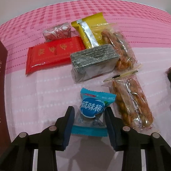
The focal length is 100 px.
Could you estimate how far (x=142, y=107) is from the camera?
4.18 inches

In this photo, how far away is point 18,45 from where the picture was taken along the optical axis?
184 mm

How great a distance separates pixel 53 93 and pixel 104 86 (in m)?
0.071

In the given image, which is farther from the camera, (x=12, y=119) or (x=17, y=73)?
(x=17, y=73)

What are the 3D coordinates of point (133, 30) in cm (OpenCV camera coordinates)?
(11.3, -12.8, 19.6)

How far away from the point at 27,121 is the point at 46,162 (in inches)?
3.82

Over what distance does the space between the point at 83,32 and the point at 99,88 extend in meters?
0.104

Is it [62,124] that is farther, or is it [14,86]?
[14,86]

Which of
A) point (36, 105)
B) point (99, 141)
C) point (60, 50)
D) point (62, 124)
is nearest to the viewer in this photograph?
point (62, 124)

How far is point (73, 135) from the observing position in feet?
0.370

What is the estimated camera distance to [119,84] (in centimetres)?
11.9

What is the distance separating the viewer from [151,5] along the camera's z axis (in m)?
0.309

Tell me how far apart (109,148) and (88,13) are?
0.304m

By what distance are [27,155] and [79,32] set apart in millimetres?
191

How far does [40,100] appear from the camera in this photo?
132mm

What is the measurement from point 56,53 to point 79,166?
0.537 feet

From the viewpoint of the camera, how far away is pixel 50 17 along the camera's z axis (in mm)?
228

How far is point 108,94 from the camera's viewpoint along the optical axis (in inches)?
4.38

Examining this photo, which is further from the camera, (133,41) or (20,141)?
(133,41)

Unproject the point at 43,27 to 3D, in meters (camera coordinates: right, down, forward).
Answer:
(-0.105, -0.141, 0.205)

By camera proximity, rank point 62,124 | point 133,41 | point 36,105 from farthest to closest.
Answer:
1. point 133,41
2. point 36,105
3. point 62,124

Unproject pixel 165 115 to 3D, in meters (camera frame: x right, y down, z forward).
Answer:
(0.122, 0.047, 0.116)

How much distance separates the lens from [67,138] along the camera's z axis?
0.243ft
